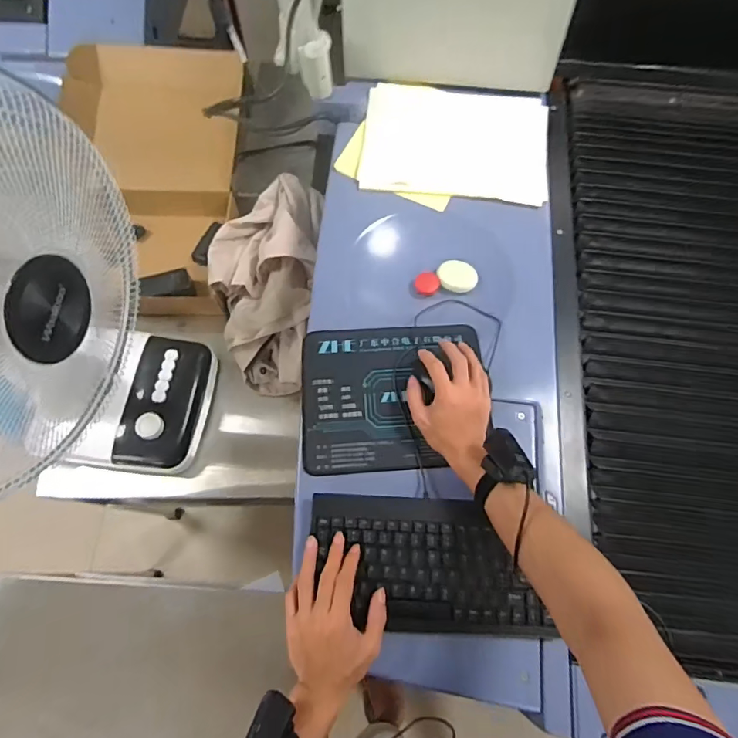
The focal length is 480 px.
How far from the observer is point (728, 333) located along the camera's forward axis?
756mm

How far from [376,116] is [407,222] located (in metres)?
0.224

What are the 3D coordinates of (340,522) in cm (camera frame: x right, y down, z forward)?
(-3.5, 18.4, 58.1)

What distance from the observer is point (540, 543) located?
0.455 m

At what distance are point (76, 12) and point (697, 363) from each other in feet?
4.825

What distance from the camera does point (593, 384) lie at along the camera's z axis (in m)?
0.684

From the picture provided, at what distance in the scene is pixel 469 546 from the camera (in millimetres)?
580

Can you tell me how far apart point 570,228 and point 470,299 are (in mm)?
209

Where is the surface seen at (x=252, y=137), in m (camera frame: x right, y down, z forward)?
(-0.341, -0.682, 1.419)

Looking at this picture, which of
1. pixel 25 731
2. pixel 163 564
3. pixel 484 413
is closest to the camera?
pixel 484 413

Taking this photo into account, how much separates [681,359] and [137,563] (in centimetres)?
141.3

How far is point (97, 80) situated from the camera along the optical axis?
3.541 ft

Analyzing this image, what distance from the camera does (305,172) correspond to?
55.95 inches

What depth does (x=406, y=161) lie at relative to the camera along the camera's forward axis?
819 millimetres

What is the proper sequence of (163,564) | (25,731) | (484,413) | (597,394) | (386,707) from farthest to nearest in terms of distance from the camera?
(163,564) → (386,707) → (25,731) → (597,394) → (484,413)

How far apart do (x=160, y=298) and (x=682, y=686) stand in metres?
1.004

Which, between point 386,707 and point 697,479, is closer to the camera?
point 697,479

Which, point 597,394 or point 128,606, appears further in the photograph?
point 128,606

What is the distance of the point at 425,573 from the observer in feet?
1.864

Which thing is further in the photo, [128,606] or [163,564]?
[163,564]

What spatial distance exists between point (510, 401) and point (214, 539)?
3.874ft

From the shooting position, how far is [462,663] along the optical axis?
54.5 centimetres

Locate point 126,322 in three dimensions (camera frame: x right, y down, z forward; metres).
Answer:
(-0.396, -0.076, 0.791)
